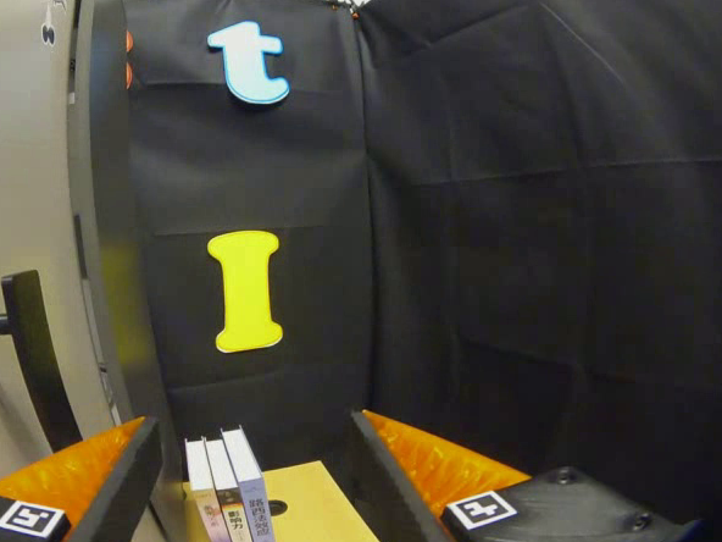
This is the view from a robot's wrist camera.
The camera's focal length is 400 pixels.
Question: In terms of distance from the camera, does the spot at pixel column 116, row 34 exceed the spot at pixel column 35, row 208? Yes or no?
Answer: Yes

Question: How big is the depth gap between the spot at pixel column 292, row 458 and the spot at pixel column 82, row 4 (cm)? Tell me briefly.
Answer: 82.6 cm, approximately.

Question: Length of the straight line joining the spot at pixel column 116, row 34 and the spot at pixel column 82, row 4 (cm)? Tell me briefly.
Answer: Around 17.3 cm, point to point.

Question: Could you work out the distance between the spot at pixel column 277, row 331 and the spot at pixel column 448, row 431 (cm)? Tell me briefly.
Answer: That's roughly 53.9 cm.

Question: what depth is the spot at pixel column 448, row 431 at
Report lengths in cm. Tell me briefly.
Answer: Looks like 90.1 cm.

